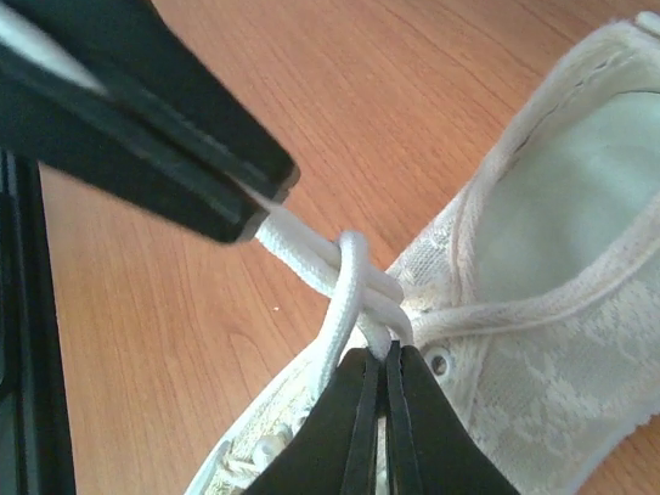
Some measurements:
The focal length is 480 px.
- The sneaker, left or right of the fingertips, and how much (cm)?
= right by 4.2
- How much approach distance remains between the fingertips and the sneaker (cm)? Digits only.
= 1.1
- Up or down from the gripper's aim in the wrist cam: how far to the sneaker (cm)?
= up by 1.4
